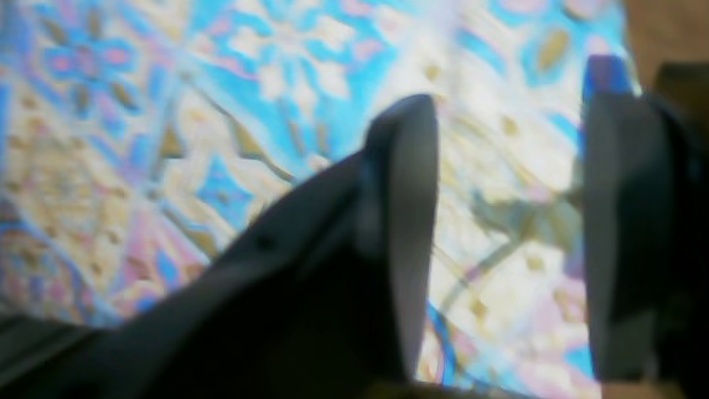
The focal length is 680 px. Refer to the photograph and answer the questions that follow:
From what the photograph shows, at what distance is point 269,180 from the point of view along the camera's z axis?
30.9 centimetres

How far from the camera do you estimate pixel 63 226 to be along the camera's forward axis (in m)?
0.44

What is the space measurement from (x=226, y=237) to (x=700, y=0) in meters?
0.24

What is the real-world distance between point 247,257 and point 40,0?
0.32m

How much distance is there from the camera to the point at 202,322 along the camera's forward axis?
0.250 ft

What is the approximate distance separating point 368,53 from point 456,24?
40 mm

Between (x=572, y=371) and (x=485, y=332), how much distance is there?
0.04 meters

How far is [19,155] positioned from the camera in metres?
0.44

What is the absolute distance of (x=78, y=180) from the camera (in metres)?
0.41

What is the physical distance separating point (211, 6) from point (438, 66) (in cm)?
10.7

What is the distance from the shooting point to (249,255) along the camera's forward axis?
0.285ft

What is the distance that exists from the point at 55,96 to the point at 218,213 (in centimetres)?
11.4

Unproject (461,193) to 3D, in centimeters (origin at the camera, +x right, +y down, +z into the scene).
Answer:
(4.0, -0.2, 24.7)

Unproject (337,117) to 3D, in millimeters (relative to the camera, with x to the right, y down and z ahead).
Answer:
(-5, -32, 270)

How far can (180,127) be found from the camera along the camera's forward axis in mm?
334

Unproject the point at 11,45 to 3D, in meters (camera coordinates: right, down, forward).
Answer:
(-0.167, -0.079, 0.394)

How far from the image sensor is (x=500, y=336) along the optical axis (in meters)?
0.26

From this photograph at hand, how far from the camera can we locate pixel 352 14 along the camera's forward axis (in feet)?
0.81

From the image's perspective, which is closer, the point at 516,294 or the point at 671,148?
the point at 671,148
